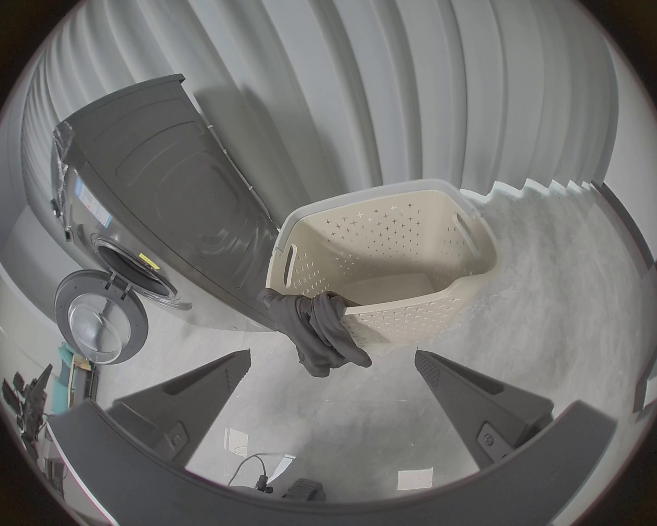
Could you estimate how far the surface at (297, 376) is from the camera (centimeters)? around 52.0 cm
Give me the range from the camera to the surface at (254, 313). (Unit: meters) around 0.530 m
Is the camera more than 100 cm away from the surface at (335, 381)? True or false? false
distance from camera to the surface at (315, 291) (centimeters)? around 49.2 cm
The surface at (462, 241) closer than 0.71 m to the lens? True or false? true
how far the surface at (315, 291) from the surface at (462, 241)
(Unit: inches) around 15.0 in
